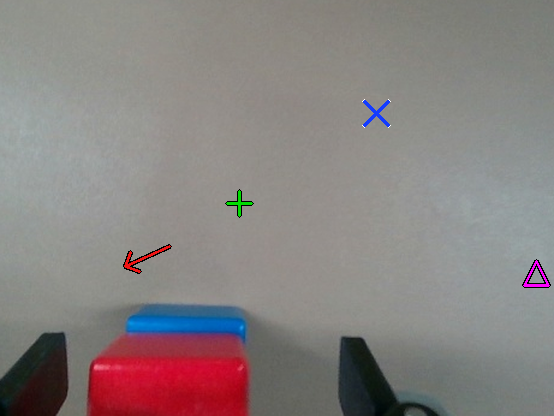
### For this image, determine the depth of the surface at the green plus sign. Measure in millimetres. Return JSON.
{"result_mm": 248}

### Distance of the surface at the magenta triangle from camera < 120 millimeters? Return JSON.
{"result": false}

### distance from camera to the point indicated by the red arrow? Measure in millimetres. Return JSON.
{"result_mm": 238}

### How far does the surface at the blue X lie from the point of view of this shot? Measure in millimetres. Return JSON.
{"result_mm": 262}

